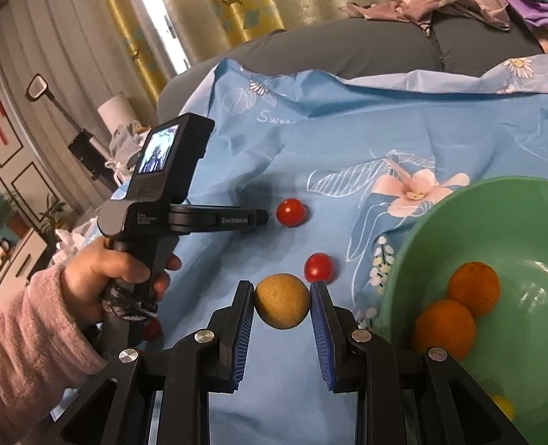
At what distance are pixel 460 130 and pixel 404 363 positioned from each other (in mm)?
380

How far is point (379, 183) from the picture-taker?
9.33 inches

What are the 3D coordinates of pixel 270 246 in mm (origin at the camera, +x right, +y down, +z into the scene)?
(-4, 26, 277)

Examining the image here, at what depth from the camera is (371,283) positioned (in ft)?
0.546

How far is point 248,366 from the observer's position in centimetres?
18.3

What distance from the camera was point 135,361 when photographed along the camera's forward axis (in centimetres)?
6.3

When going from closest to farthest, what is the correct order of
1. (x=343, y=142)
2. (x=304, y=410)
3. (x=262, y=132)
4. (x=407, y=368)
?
1. (x=407, y=368)
2. (x=304, y=410)
3. (x=343, y=142)
4. (x=262, y=132)

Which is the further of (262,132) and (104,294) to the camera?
(262,132)

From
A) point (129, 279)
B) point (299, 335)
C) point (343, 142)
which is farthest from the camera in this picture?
point (343, 142)

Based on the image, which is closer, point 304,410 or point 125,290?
point 304,410

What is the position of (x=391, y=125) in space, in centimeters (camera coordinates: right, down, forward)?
(19.2, -16.0, 37.0)

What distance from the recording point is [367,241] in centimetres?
21.9

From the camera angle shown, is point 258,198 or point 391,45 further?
point 391,45

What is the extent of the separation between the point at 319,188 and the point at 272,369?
0.640 feet

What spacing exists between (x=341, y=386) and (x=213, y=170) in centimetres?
43.5

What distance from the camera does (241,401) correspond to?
6.32 inches

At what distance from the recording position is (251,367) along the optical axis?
0.181m

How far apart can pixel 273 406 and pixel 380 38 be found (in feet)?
1.994

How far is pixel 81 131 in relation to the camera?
41.72 inches

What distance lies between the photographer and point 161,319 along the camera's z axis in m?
0.250

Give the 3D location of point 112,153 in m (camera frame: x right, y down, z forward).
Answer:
(-0.536, -0.226, 0.706)

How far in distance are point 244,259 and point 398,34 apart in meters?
0.523

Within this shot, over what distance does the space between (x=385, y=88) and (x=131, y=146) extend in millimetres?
734
